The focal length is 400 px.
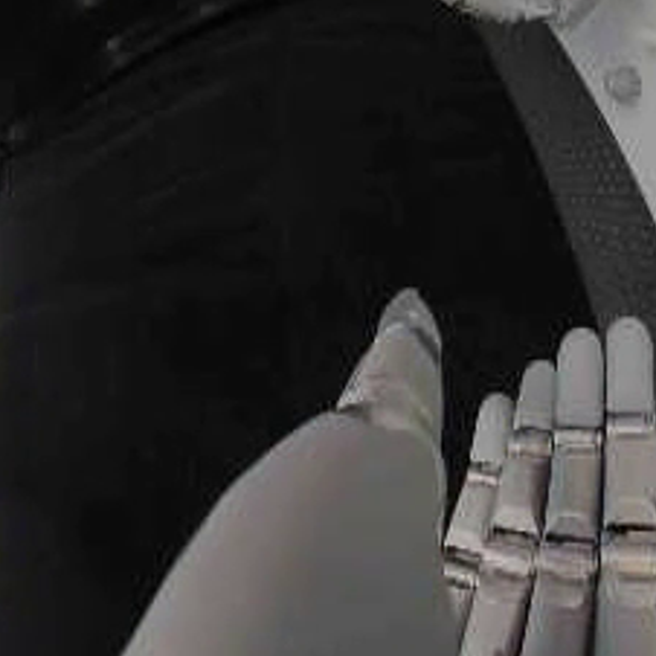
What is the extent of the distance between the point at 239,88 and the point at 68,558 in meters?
1.07

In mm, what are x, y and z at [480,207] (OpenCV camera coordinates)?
(297, -205, 760)

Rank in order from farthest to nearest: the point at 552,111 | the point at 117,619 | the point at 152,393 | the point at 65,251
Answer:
the point at 65,251 → the point at 152,393 → the point at 117,619 → the point at 552,111

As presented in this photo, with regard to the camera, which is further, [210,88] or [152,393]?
[210,88]

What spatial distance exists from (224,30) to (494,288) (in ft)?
4.07

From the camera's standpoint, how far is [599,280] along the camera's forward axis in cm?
32.0

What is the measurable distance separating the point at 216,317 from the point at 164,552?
1.233ft

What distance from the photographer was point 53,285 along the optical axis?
0.99 metres

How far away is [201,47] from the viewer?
51.56 inches

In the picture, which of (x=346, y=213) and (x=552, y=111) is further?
(x=346, y=213)

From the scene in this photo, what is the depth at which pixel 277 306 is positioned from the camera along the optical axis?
76.6cm

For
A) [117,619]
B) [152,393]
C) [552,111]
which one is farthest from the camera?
[152,393]

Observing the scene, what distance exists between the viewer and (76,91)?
1.46 meters

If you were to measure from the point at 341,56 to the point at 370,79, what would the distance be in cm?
14.5

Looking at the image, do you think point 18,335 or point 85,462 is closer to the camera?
point 85,462

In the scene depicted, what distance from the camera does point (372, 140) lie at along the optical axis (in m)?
0.90

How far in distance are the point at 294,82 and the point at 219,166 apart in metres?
0.29

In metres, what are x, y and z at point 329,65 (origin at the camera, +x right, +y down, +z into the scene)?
(-0.007, -0.604, 1.078)

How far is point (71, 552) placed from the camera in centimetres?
65.5

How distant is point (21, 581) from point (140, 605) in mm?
362

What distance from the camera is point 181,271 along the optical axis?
873mm

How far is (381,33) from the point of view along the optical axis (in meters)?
1.11

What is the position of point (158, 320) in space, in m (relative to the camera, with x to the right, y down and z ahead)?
(-0.368, -0.025, 0.833)
